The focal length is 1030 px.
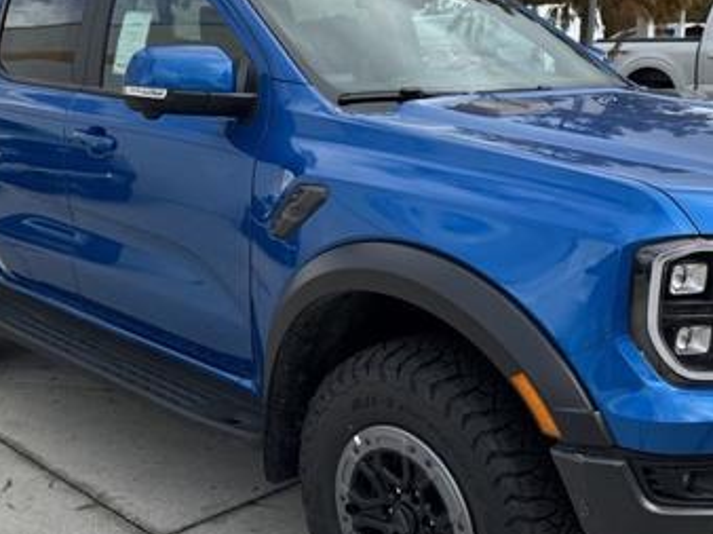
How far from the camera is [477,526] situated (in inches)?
88.5

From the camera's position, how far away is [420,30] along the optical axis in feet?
10.8

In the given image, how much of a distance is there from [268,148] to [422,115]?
42 cm

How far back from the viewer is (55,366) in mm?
4976

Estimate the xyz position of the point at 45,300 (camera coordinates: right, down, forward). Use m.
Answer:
(-1.18, 0.13, 4.00)

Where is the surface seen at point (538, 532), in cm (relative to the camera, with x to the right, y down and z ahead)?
(39, 57, 217)

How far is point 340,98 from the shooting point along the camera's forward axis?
2.76 m

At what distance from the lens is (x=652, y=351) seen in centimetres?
199

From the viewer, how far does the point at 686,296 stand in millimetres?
2002

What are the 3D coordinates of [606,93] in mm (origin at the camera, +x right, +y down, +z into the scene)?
(799, -553, 3276)

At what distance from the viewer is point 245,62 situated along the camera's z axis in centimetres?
295

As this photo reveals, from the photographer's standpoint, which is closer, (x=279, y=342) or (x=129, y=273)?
(x=279, y=342)

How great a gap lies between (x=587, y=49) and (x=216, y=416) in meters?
2.02

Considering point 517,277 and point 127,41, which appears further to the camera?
point 127,41

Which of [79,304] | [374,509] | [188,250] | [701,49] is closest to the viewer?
[374,509]

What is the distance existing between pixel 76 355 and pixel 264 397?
3.33 feet

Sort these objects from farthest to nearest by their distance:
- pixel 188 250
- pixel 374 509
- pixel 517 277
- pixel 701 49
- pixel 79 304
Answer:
pixel 701 49 → pixel 79 304 → pixel 188 250 → pixel 374 509 → pixel 517 277

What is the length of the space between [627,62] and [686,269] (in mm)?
12826

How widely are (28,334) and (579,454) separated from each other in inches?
98.1

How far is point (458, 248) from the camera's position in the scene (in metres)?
2.25

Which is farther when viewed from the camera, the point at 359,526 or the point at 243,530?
the point at 243,530

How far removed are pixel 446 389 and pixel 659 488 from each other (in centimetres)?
51

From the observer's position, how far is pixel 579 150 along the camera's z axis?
7.65ft
